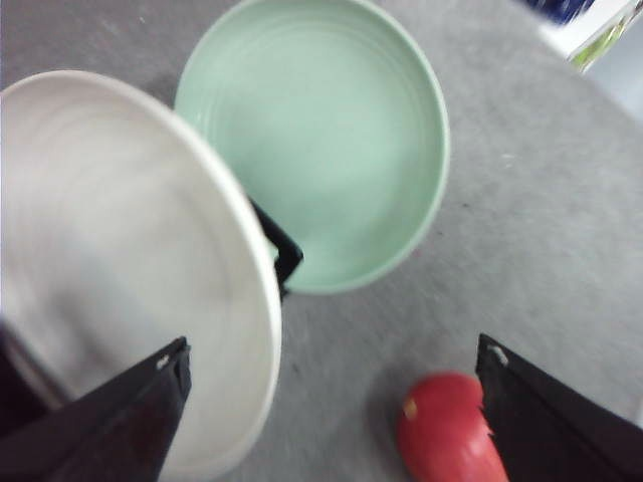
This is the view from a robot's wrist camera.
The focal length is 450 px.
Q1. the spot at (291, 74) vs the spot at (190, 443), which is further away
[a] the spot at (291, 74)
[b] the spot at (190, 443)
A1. a

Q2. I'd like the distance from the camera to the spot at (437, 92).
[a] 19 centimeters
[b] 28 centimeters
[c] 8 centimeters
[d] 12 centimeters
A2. b

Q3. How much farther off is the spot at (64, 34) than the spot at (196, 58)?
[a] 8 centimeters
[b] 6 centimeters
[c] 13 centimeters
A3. a

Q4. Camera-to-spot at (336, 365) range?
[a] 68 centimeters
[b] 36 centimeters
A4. b

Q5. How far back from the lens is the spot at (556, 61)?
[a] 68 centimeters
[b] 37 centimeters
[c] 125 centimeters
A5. a

